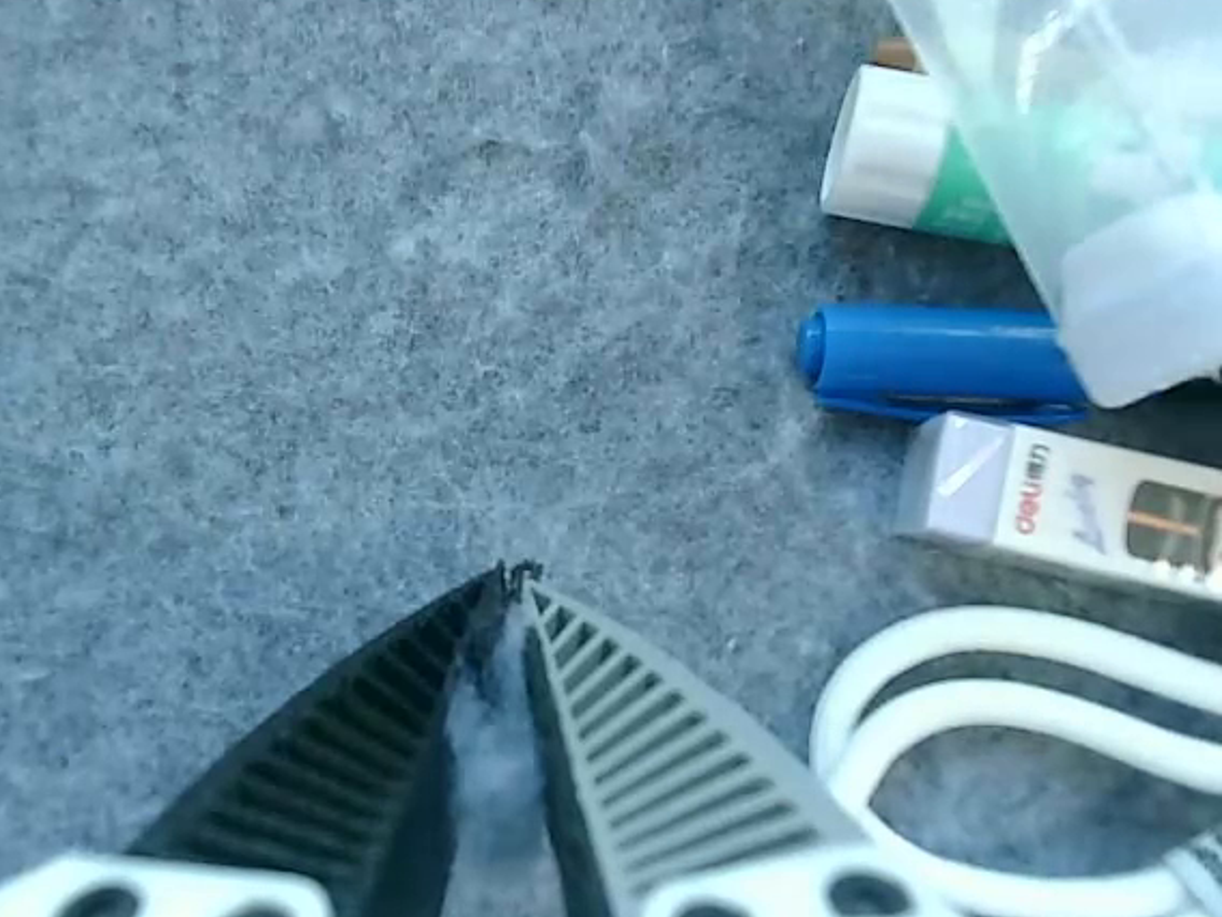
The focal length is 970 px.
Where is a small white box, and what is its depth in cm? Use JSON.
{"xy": [1076, 517], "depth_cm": 12.3}
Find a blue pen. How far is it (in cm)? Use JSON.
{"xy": [941, 360], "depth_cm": 13.0}
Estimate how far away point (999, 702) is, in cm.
12.8
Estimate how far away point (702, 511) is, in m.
0.135
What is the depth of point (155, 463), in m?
0.139
